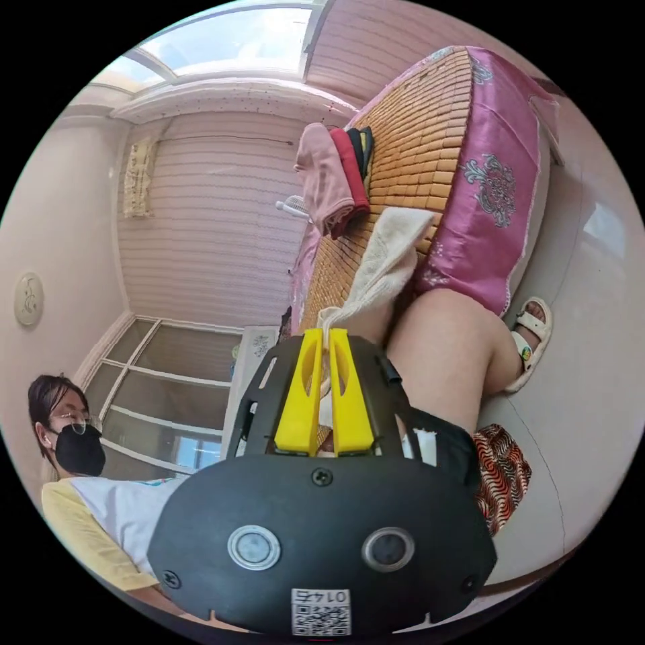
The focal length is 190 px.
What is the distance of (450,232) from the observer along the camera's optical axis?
0.697 feet

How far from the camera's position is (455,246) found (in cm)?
21.7

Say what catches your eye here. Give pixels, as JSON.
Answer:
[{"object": "pink bed cover", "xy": [494, 201]}, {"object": "sweater", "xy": [387, 265]}]

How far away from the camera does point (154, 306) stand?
2.032m

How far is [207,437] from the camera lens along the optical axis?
1.314 meters

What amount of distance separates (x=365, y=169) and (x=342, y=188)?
12.7 centimetres

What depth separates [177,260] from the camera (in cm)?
176.6

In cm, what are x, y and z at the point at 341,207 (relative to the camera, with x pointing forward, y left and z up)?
(38.6, -4.1, 28.1)

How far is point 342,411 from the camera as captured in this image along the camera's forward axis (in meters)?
0.068

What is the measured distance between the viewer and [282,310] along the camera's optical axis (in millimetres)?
2432

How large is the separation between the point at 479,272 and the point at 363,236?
296mm

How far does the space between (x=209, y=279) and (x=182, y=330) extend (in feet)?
2.994

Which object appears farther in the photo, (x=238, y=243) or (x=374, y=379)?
(x=238, y=243)

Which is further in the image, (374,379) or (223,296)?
(223,296)

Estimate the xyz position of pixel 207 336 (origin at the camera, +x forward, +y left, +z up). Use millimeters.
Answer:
(2295, 1598, -101)

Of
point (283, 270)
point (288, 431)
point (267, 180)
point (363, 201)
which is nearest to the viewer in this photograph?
point (288, 431)

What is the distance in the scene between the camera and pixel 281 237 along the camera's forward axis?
1.890 meters

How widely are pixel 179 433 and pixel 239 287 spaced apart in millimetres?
1707
